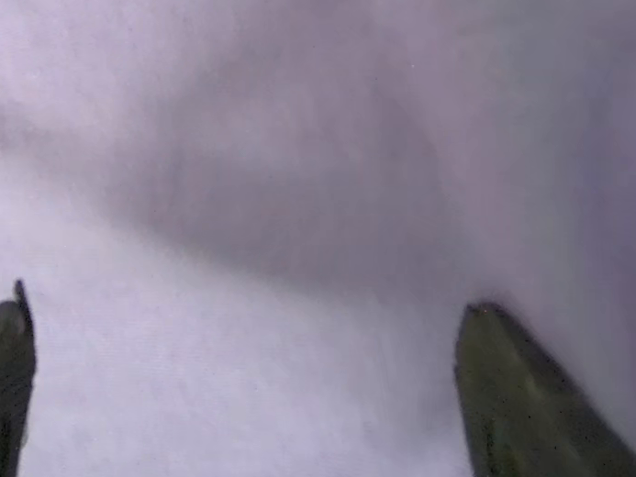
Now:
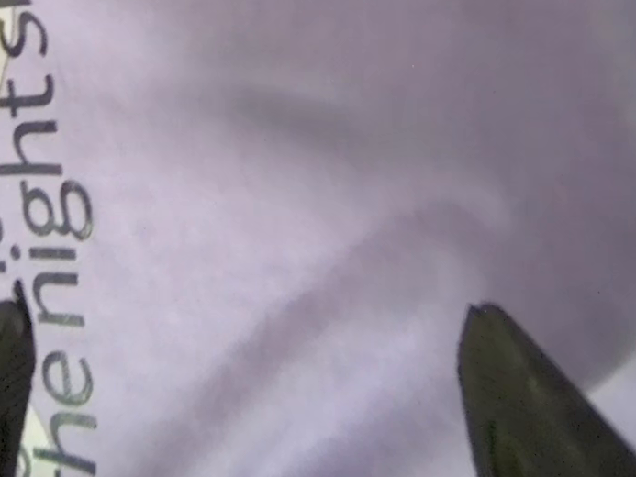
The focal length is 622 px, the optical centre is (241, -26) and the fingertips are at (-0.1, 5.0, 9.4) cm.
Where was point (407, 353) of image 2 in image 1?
out of view
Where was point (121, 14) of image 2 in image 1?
[40, 198]
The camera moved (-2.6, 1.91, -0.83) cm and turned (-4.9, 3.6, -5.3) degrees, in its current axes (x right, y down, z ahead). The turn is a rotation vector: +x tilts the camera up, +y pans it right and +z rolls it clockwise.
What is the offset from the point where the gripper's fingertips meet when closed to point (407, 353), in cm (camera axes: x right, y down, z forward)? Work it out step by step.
Same point in image 1: out of view, so can't triangulate
Depth by eye ≈ 11.9 cm
Right of the camera ≈ 3.2 cm
Down from the camera ≈ 6.8 cm
From the fingertips = (right, down, depth) − fingertips = (3.2, 6.8, 11.9) − (-0.1, 5.0, 9.4) = (3.3, 1.8, 2.5) cm
Is that point where the fingertips would close? no
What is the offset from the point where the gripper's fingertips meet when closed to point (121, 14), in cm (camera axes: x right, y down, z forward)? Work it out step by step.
Same point in image 1: (40, 198)
Lens distortion: small
With the camera's turn undone = (40, 198) rotated by (4.9, -3.6, 5.3) degrees = (-16, 123)
Shift in x = -16 − 121 = -137 px
Pixels from centre = -16 − 241 = -257 px
Depth = (focal length × move right − pixels from centre × move ahead) / shift = (622 × (-2.6) − (-257) × (-0.83)) / (-137) = (-1617.2 − 213.31) / (-137) = -1830.51 / (-137) = 13.4 cm
Right of the camera = (x − centre x) × depth / focal length = (121 − 241) × 13.4 / 622 = -2.6 cm
Down from the camera = (y − centre y) × depth / focal length = (14 − (-26)) × 13.4 / 622 = 0.9 cm
From the fingertips = (right, down, depth) − fingertips = (-2.6, 0.9, 13.4) − (-0.1, 5.0, 9.4) = (-2.5, -4.1, 4.0) cm
Is that point where the fingertips would close? no
